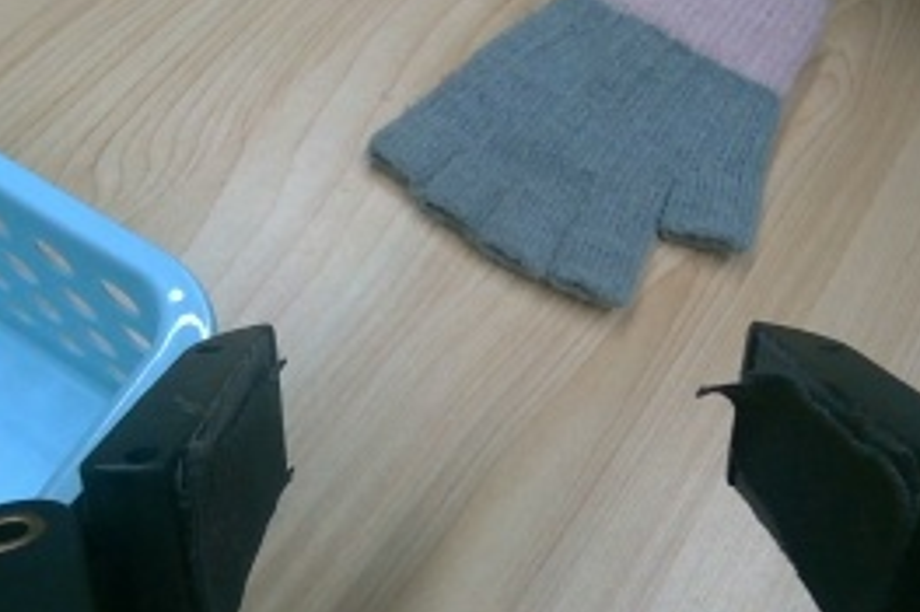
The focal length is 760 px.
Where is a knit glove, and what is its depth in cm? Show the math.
Location: (585, 148)
Edges: (467, 66), (769, 165)
Span in pixels = √((769 - 467)² + (165 - 66)²) = 318 px
Actual span ≈ 10.5 cm
Depth = focal length · actual span / span in pixels = 760 · 10.5 / 318 = 25.1 cm
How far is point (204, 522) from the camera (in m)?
0.075
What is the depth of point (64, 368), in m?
0.197
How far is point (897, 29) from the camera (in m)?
0.294
